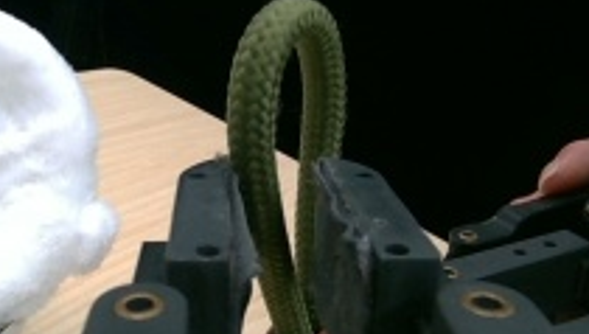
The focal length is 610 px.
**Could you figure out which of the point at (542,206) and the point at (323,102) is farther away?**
the point at (542,206)

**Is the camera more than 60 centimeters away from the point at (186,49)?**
yes

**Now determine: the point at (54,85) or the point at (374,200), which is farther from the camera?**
the point at (54,85)

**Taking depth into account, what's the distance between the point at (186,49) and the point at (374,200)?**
129.0 centimeters

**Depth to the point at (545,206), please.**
19.3 centimeters

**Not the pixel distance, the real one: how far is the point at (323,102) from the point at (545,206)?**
10.3 centimeters

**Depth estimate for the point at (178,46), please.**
133.6 centimeters

